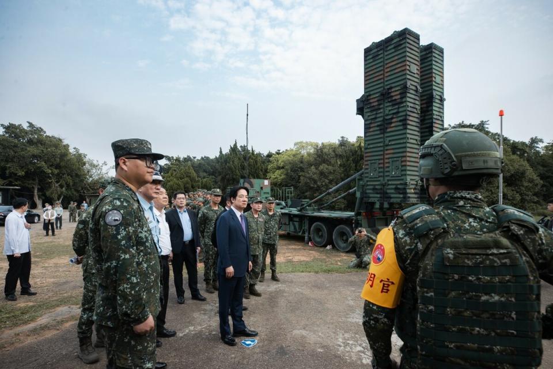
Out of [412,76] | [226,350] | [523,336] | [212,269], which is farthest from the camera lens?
[412,76]

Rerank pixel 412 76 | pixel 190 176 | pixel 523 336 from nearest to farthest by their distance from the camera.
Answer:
pixel 523 336
pixel 412 76
pixel 190 176

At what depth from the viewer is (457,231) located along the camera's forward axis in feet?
4.49

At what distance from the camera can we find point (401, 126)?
27.2 ft

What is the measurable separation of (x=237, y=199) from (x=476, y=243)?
2.90 meters

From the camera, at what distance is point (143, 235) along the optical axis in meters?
1.93

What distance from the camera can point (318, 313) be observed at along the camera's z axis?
4.38 meters

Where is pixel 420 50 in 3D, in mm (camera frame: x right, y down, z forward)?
(4160, -3876, 8969)

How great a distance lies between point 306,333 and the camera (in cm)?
371

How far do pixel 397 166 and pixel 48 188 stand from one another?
4032 cm

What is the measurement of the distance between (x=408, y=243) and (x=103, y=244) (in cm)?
166

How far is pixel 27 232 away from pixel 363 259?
670 centimetres

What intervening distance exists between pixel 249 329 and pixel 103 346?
1610 mm

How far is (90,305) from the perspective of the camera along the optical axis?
3.19 metres

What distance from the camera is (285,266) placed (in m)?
7.60

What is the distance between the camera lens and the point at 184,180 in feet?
105

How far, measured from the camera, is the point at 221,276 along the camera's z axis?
3.53 meters

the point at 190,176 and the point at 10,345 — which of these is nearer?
the point at 10,345

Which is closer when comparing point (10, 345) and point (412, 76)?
point (10, 345)

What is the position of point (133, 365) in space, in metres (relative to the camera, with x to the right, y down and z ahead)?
(-0.84, 1.07, 1.83)

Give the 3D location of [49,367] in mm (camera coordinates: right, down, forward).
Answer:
(-2200, 1771, 3000)

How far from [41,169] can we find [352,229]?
37196mm

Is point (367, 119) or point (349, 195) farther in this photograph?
point (349, 195)
